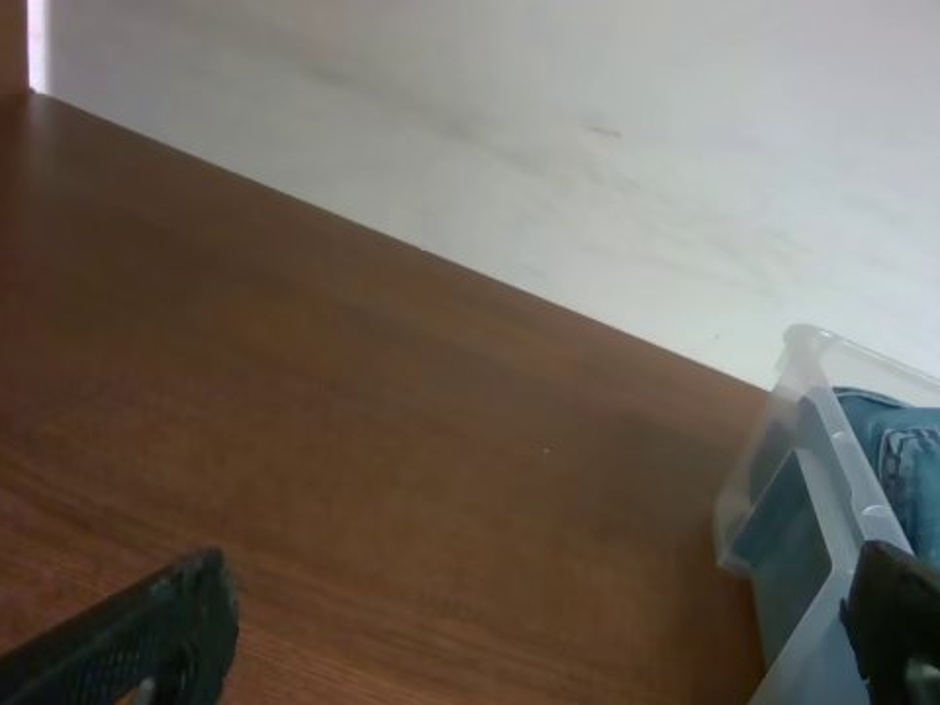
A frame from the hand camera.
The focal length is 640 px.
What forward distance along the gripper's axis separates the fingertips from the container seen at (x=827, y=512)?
16.3 centimeters
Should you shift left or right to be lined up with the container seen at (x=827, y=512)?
right
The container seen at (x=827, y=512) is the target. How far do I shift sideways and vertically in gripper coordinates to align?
right 12.9 centimeters, then down 12.5 centimeters
